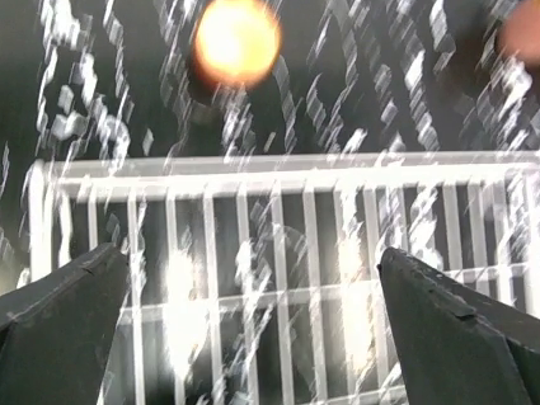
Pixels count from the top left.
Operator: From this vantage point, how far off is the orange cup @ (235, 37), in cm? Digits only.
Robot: 36.9
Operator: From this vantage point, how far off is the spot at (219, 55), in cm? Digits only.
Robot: 36.3
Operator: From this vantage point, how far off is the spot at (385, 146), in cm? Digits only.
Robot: 46.5
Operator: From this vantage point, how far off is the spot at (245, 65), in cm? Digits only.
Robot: 36.9
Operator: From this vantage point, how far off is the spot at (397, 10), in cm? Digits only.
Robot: 48.5
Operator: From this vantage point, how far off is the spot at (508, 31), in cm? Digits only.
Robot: 50.8
